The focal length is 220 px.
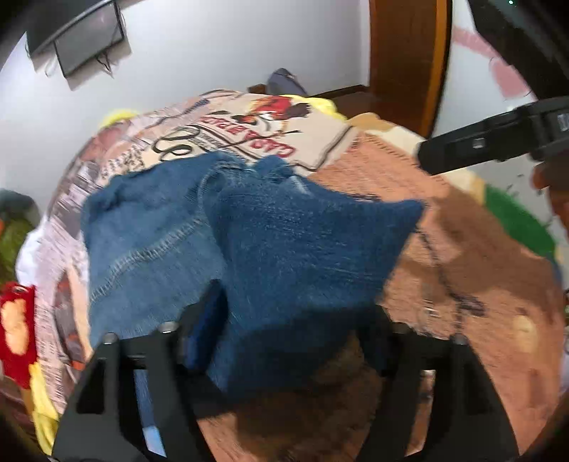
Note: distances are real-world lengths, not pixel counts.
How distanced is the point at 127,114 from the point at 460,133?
1.49 meters

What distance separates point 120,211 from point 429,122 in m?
1.33

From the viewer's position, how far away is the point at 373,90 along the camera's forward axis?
1711 mm

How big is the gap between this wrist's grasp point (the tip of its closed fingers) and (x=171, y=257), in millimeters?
87

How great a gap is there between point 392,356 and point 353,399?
0.09 meters

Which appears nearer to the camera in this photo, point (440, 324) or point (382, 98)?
point (440, 324)

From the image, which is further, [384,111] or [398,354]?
[384,111]

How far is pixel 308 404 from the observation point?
0.381 feet

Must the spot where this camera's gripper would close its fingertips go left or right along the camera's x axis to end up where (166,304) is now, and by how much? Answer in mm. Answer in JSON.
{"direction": "left", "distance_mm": 80}

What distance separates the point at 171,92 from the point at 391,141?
52.00 inches

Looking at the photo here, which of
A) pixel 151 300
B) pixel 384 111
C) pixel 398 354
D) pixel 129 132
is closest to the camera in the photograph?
pixel 398 354

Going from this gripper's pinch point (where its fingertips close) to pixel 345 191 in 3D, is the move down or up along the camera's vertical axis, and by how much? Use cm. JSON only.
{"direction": "up", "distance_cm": 8.2}

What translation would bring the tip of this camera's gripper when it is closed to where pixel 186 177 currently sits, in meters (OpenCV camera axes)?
(-0.086, -0.081, 0.043)

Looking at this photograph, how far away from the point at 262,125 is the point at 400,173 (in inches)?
10.08

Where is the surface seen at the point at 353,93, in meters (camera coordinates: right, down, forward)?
(0.684, -1.356, 1.787)

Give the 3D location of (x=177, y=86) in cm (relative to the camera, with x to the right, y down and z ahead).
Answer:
(-65.9, -88.1, 101.1)

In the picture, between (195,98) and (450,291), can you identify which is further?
(195,98)

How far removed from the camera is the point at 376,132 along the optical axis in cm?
33.1

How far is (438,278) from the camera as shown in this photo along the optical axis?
169 mm

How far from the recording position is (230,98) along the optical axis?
51.5 centimetres

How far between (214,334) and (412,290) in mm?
170

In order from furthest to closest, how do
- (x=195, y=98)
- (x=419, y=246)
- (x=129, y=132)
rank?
(x=195, y=98), (x=129, y=132), (x=419, y=246)

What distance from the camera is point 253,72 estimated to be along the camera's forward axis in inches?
47.84

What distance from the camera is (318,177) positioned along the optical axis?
0.916 ft

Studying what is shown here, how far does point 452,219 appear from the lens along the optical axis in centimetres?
20.7

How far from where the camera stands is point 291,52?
1.22 metres

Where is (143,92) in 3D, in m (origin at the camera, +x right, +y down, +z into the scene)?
(-0.838, -0.815, 0.905)
